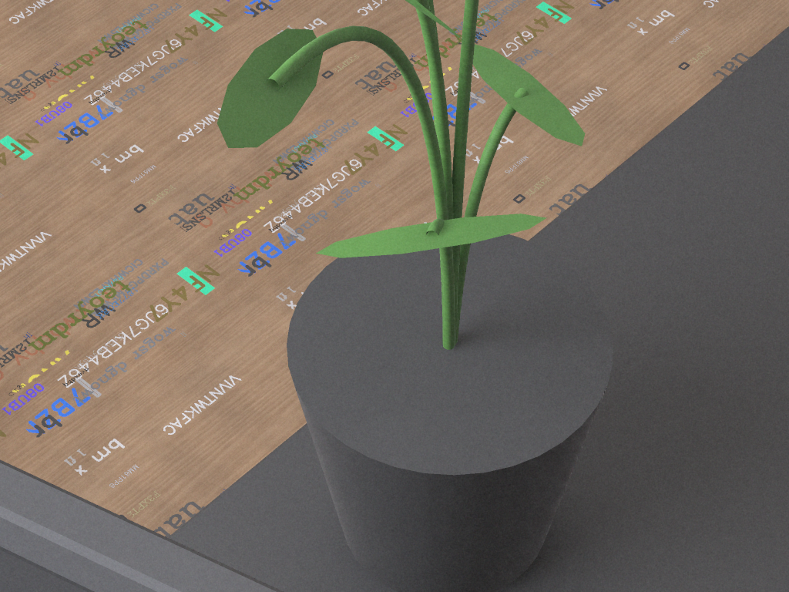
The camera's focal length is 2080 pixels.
what is distance of the point at x=552, y=479 to the camera
(Unit: mm) Roughly is fine. -> The distance from the camera to the point at x=552, y=479 comes out to 730 mm.
Say how much deeper the point at x=253, y=35 sits than the point at x=472, y=189. (Unit: mm) Roughly is fine. -> The depth offset of the point at x=253, y=35 relative to the point at x=472, y=189 is 1405 mm.
Tell me how far it is between the point at x=308, y=451 and the point at x=472, y=189. (Unit: mm) Roughly is fine. -> A string stretched from the point at x=308, y=451 to the point at x=472, y=189 would measure 182 mm.
